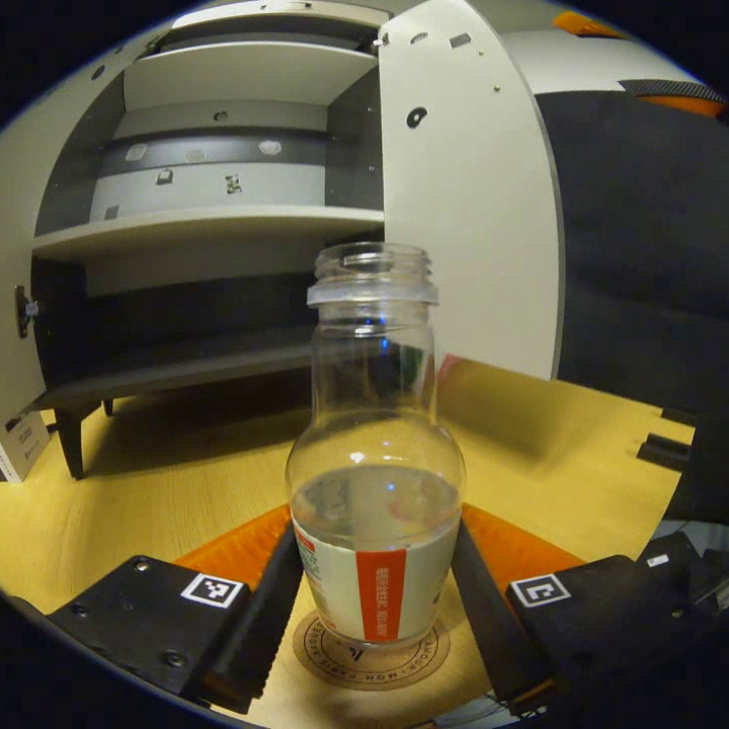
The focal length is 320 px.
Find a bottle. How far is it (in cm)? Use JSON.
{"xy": [376, 462], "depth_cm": 9.4}
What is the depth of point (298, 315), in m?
0.635
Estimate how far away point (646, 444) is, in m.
0.313
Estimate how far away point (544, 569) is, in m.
0.078
